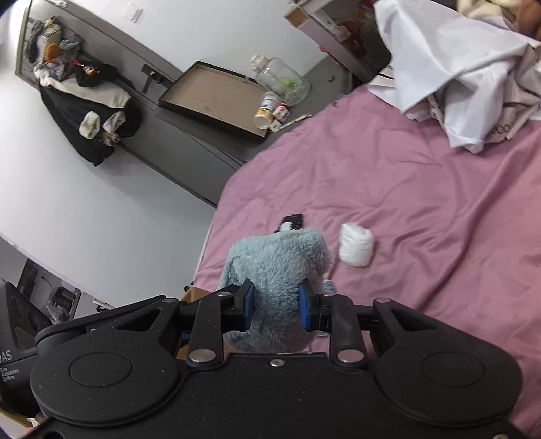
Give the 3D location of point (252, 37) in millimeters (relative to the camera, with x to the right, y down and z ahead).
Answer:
(-103, -758, 825)

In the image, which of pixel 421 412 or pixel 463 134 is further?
pixel 463 134

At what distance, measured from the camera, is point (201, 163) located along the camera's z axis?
4.963ft

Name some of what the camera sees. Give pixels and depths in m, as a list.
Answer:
- fluffy blue cloth (276, 260): 0.141 m

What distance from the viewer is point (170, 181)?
5.466 ft

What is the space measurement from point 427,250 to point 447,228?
0.033 m

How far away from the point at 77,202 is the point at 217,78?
1.070 meters

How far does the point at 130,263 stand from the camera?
4.345 feet

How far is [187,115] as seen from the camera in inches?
31.00

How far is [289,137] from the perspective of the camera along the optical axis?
597 millimetres

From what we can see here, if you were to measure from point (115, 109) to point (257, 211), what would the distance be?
1.058 meters

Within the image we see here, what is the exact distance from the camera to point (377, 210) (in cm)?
29.7

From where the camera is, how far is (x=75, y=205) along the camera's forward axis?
1.133 m

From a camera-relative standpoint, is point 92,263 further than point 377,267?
Yes

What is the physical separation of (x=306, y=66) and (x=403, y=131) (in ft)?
2.606

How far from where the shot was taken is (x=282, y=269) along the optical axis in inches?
5.37

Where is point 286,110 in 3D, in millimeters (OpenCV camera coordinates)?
(31, -381, 801)

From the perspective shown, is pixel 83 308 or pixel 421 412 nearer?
pixel 421 412
